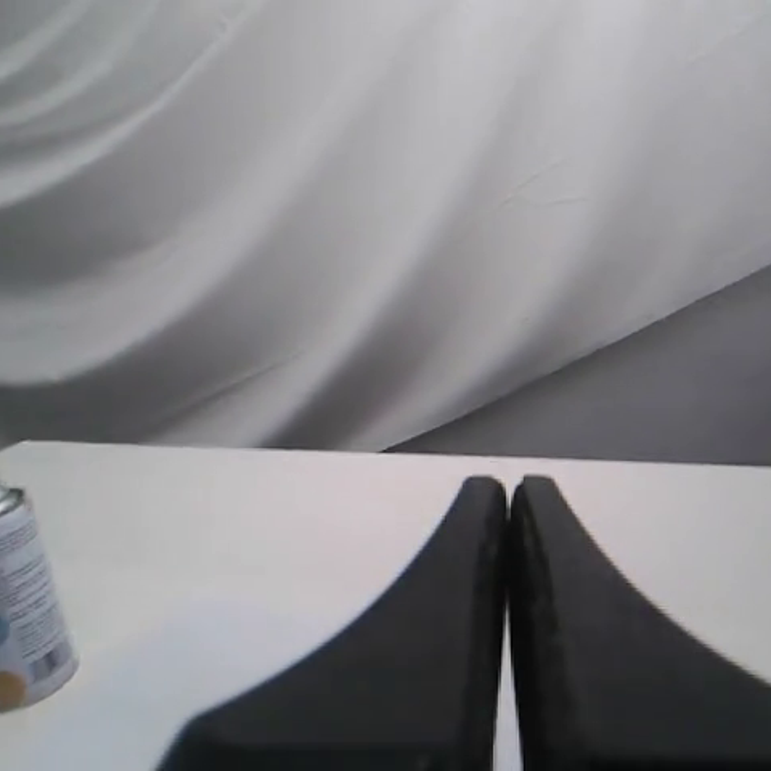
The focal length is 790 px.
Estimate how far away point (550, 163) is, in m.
0.932
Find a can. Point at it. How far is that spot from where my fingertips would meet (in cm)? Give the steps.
Where the fingertips would meet: at (506, 574), depth ~ 12.0 cm
Can: at (16, 603), depth ~ 50.7 cm
Ahead = object depth - fingertip depth = 50.7 - 12.0 = 38.7 cm
Right of the fingertips ~ -30.6 cm
Down from the fingertips ~ 12.6 cm
Straight-line distance = sqrt(ahead**2 + right**2 + down**2) = sqrt(38.7**2 + (-30.6)**2 + 12.6**2) = 50.9 cm
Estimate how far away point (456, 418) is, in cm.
108.8
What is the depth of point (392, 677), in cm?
6.4
